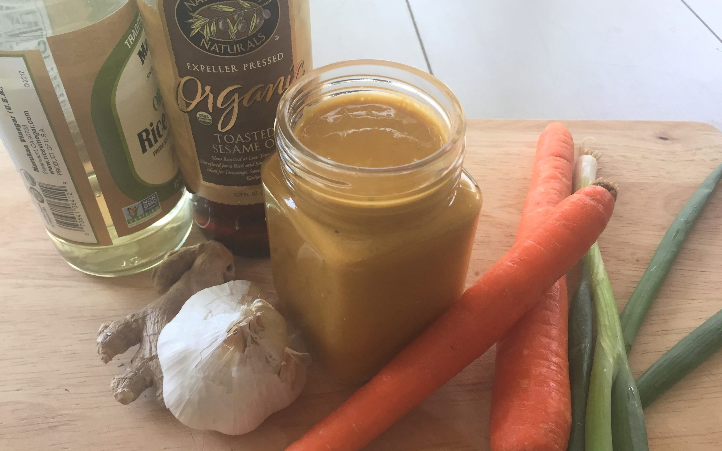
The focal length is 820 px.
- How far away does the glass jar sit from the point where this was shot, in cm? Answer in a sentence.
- The camera sees the glass jar at a depth of 26.1 cm.
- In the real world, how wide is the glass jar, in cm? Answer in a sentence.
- The width of the glass jar is 6.9 cm.
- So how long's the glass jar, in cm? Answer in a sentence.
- Tip to tip, the glass jar measures about 10.6 cm.
